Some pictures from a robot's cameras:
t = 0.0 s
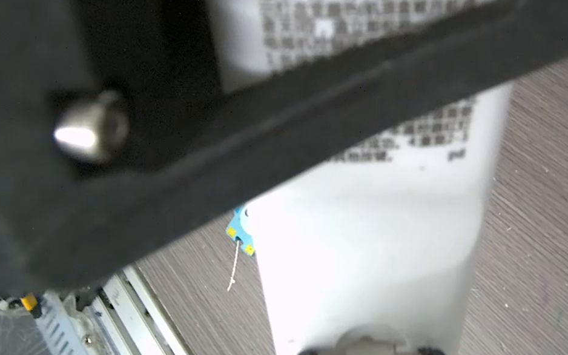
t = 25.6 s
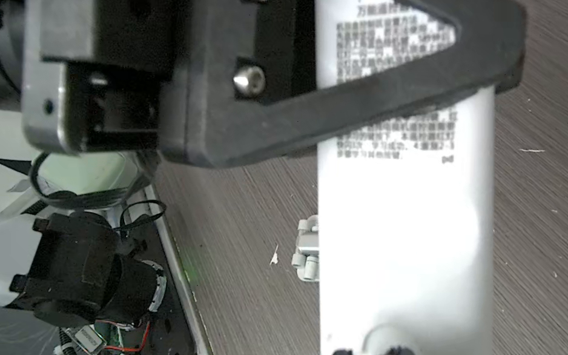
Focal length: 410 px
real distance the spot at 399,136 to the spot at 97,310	410 millimetres
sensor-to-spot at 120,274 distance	465 millimetres
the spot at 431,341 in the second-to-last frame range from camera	92 millimetres
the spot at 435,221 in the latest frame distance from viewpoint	98 millimetres
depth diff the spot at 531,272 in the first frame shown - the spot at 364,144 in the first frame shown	206 millimetres
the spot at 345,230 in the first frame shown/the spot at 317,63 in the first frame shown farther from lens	the spot at 345,230 in the first frame shown
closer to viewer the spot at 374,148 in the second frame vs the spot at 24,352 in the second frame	the spot at 374,148 in the second frame
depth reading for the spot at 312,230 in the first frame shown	77 millimetres
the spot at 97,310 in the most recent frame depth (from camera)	439 millimetres
